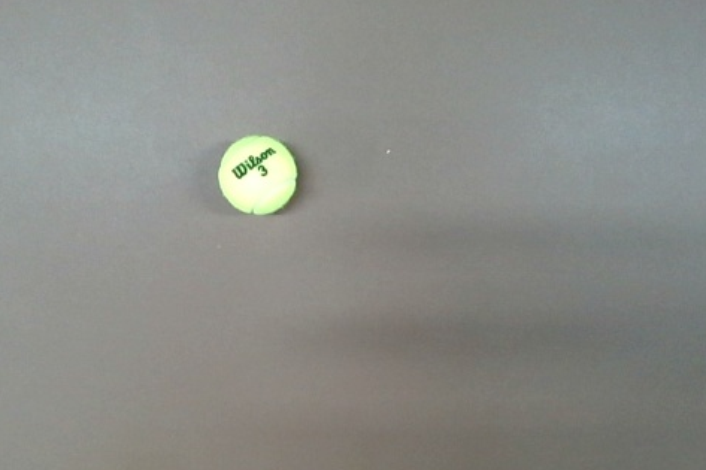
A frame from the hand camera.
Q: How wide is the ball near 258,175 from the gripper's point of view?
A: 3 inches
